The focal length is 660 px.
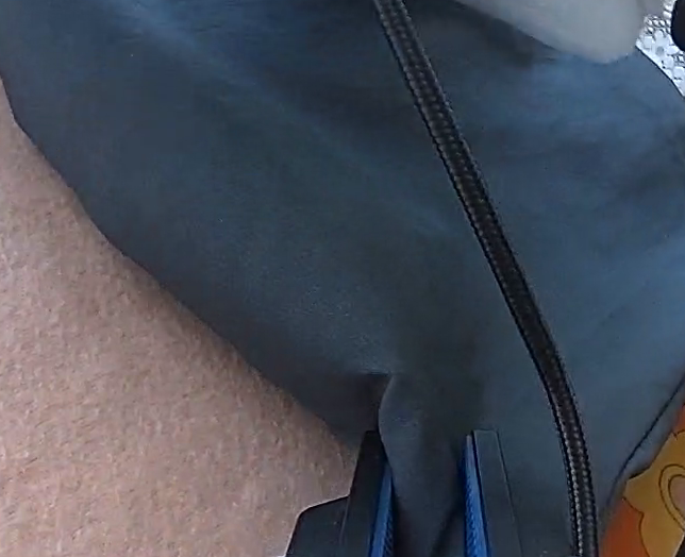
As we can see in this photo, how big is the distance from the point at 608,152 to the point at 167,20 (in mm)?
156

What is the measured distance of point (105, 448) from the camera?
0.401 feet

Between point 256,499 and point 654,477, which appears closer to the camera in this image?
point 256,499

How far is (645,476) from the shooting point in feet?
0.63

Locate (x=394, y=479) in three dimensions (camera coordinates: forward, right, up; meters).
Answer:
(0.103, 0.008, -0.033)

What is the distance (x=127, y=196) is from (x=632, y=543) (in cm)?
16.7

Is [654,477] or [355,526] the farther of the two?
[654,477]

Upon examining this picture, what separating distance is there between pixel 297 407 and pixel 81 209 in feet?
0.24

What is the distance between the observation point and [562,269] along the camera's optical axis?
18.1 cm

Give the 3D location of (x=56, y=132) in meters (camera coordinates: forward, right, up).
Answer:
(0.147, -0.071, 0.035)

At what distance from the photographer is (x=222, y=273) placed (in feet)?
0.44

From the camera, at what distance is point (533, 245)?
0.598ft

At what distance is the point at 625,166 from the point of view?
219 millimetres

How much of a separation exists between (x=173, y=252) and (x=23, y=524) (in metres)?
0.06

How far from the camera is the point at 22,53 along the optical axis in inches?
5.84

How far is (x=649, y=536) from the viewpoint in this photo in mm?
174

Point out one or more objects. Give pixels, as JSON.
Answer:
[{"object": "black cable", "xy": [461, 170]}]

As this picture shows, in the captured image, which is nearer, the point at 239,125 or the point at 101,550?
the point at 101,550
